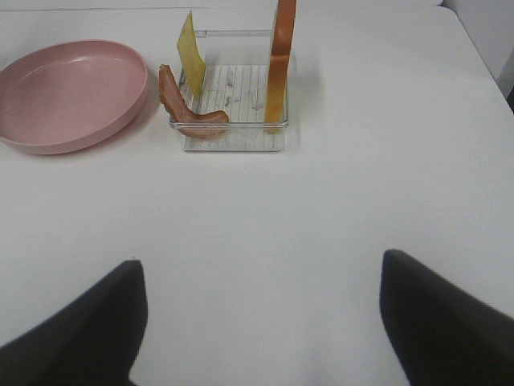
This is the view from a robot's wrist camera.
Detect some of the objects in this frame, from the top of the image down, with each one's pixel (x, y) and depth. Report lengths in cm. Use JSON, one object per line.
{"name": "brown sausage", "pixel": [170, 96], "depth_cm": 43.8}
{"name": "pink plate", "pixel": [67, 97], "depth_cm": 53.9}

